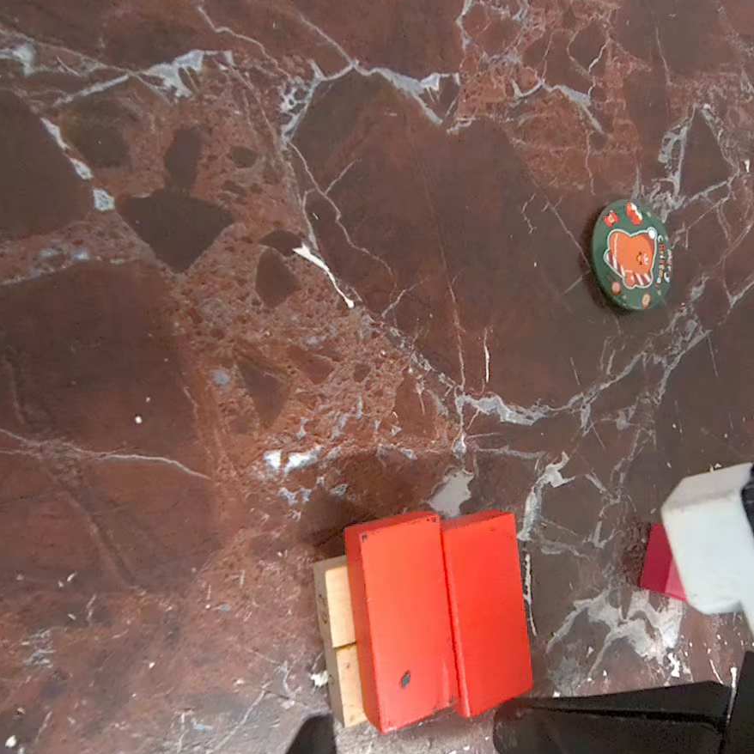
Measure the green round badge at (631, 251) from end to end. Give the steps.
Actual size: about 4.8 cm
Opposite edges: (631, 200), (631, 309)
Size in pixels = 309 - 200 = 109 px
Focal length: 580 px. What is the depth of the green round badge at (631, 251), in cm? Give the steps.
Depth = focal length * actual size / size in pixels = 580 * 4.8 / 109 = 25.5 cm
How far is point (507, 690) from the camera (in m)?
0.20
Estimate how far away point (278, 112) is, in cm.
20.0
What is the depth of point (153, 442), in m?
0.18
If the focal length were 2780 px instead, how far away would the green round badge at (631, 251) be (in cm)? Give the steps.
Depth = focal length * actual size / size in pixels = 2780 * 4.8 / 109 = 122.4 cm
